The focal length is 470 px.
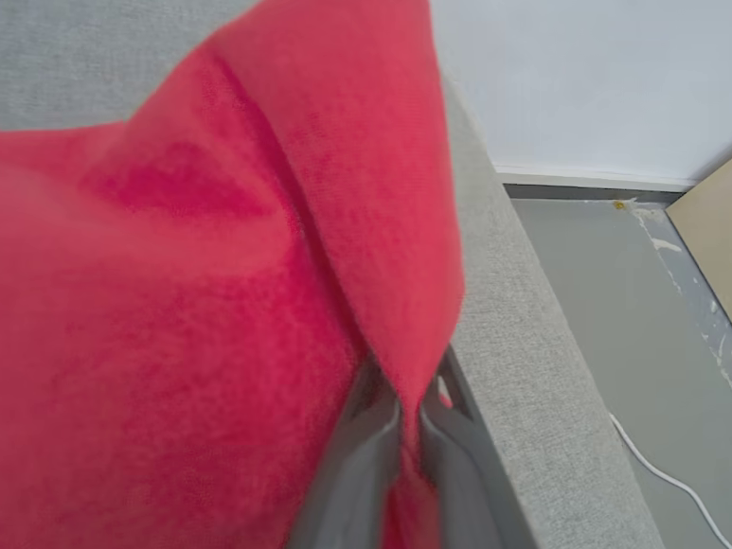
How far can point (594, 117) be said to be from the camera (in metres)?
0.626

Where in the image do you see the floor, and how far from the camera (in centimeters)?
[634,339], 64.2 centimeters

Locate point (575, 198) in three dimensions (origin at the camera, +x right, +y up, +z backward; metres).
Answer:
(0.367, 0.136, -0.798)

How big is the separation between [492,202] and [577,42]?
1.295 feet

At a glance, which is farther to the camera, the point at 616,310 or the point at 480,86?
the point at 616,310

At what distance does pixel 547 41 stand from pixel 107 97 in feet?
1.580

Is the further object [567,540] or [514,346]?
[514,346]

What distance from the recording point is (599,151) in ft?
2.267

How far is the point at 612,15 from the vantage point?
501mm

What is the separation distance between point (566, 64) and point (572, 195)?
0.292m

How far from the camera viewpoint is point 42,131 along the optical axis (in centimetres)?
16.8

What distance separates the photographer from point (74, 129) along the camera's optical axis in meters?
0.169

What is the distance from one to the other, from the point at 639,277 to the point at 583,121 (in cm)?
28.3

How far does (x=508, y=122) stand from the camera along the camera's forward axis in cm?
61.4

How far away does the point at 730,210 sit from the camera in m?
0.739

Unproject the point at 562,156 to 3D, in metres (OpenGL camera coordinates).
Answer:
(0.293, 0.176, -0.686)

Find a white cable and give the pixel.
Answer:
(703, 509)

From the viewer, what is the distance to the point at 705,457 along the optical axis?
1.830ft

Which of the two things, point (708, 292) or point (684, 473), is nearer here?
point (684, 473)
